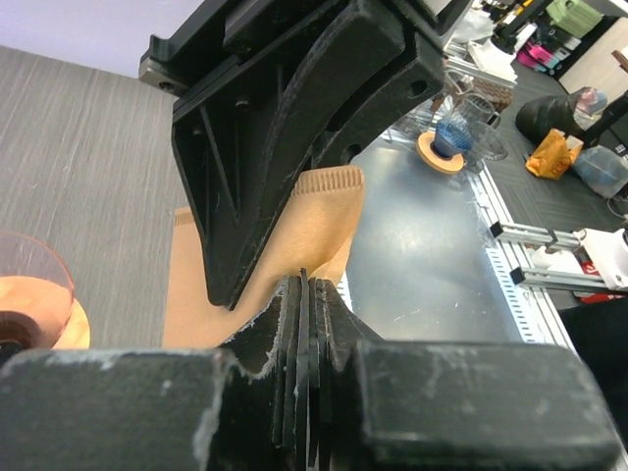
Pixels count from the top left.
The spot at (85, 434) lies at roughly 3.0 cm from the camera.
The spot at (221, 384) appears at a camera distance of 3.4 cm.
Of the spot at (440, 214) and the spot at (488, 34), the one nearer the lens is the spot at (440, 214).
Taking depth into account, the spot at (85, 434) and the spot at (221, 384) are 1.1 cm apart.
Between the spot at (220, 118) and the spot at (29, 130), the one closer to the camera is the spot at (220, 118).
Going straight from the spot at (488, 34) to the spot at (440, 214) covers 84.8 cm.
In this image, the depth of the spot at (465, 63) is roughly 124.4 cm.
